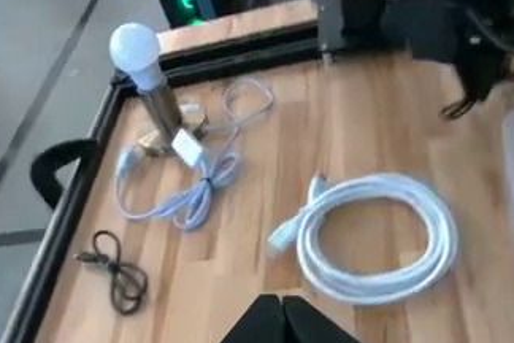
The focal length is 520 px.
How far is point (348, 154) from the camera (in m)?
0.58
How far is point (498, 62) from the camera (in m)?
0.48
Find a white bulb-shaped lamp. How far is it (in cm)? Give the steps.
Pixel: (134, 45)
Opposite edges: (131, 22), (140, 90)
Apparent size = sqrt((140 - 131)^2 + (90 - 22)^2) = 69 px
True size ≈ 7.7 cm
Depth = focal length * true size / apparent size = 520 * 7.7 / 69 = 58.0 cm
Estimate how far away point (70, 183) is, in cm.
66.6
